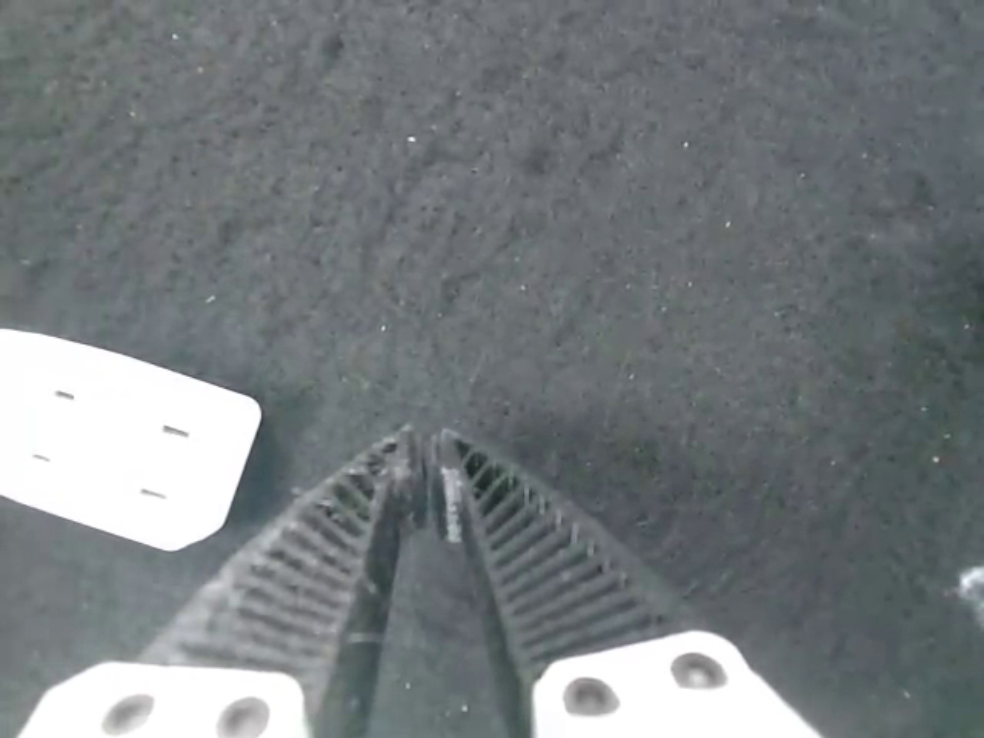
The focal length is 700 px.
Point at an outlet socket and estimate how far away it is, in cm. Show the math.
Location: (116, 438)
Edge pixels: (81, 524), (135, 360)
Span in the image = √((135 − 81)² + (524 − 360)²) = 173 px
True span ≈ 3.2 cm
Distance = focal length × true span ÷ span in the image = 700 × 3.2 ÷ 173 = 12.9 cm
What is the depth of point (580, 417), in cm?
14.6
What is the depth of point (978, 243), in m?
0.15
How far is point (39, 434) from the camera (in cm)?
12.8
